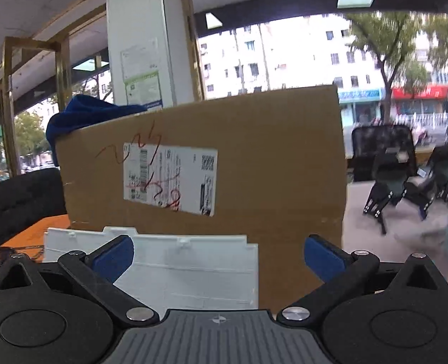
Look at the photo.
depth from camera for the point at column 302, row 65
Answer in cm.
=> 337.9 centimetres or so.
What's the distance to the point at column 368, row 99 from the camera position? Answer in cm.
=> Its depth is about 326.5 centimetres.
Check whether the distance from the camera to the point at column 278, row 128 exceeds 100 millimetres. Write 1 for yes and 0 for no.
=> 1
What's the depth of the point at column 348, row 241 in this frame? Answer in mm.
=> The depth is 491 millimetres.
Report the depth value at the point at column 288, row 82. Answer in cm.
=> Depth: 349.8 centimetres.
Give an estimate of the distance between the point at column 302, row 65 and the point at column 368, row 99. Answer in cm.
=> They're about 107.4 centimetres apart.
